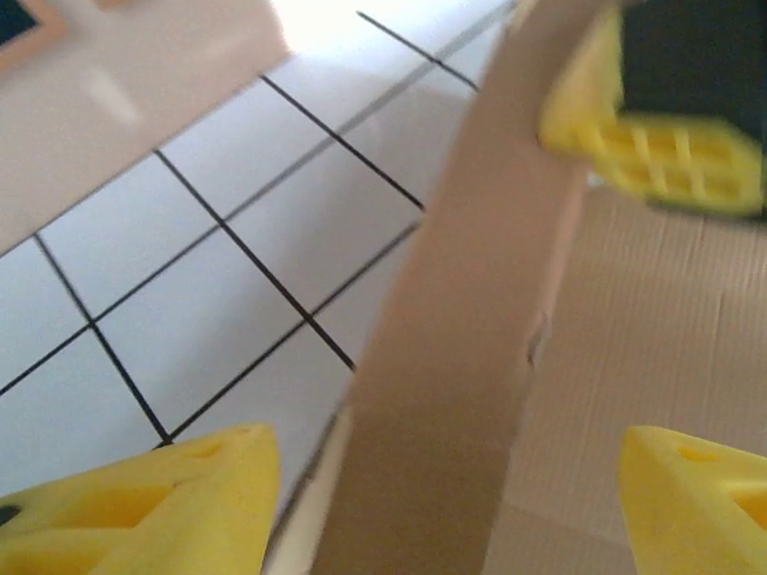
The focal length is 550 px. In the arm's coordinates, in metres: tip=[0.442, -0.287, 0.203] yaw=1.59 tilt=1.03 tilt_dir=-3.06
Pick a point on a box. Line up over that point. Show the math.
Box: at (466, 459)
Spot straight below the gripper: (465, 492)
Gap right in the image ~ 0.001 m
Gap up in the image ~ 0.007 m
Image right, in the arm's axes = (cos(yaw), sin(yaw)) = (cos(1.59), sin(1.59)) = (-0.019, 1.000)
Image up, in the arm's axes = (-sin(yaw), cos(yaw)) = (-1.000, -0.019)
Move = gap right * image right + gap up * image up = 0.001 * (-0.019, 1.000) + 0.007 * (-1.000, -0.019) = (-0.007, 0.001) m
Goal = tip + move = (0.442, -0.287) + (-0.007, 0.001) = (0.435, -0.286) m
Distance to move = sqrt((-0.007)**2 + 0.001**2) = 0.007 m
Lined up to begin with (within 0.02 m)? 0.007 < 0.02, so yes
